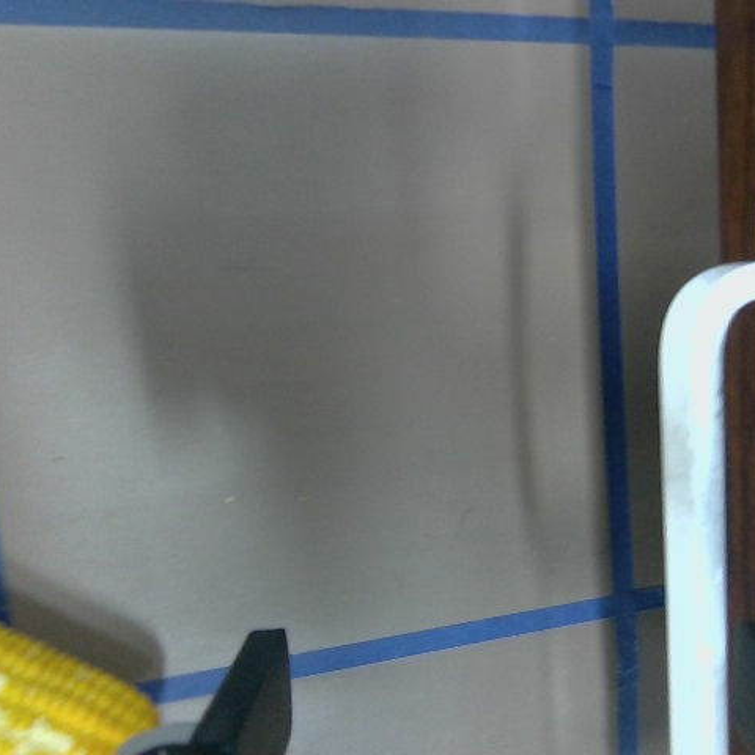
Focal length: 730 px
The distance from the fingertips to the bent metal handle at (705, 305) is 9.0 cm.
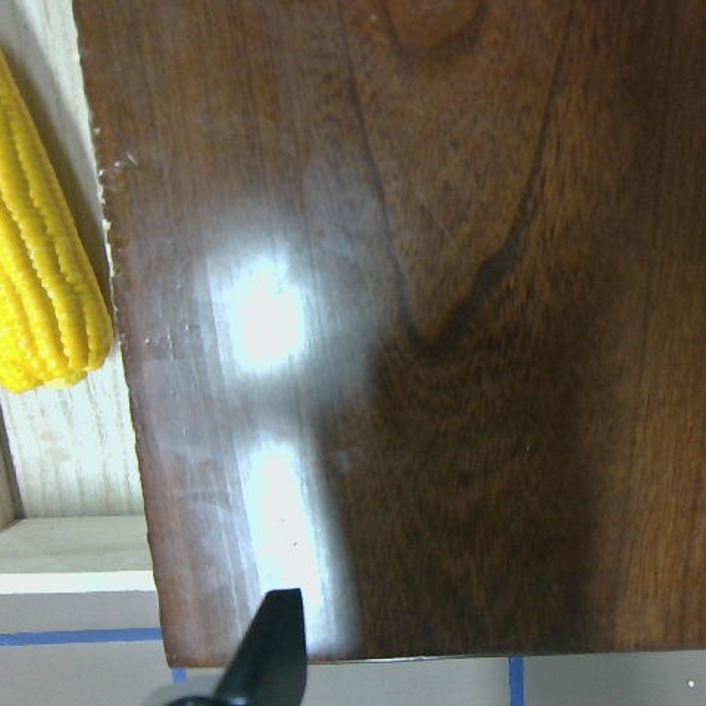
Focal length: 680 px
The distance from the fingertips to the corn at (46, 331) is 23.8 cm.
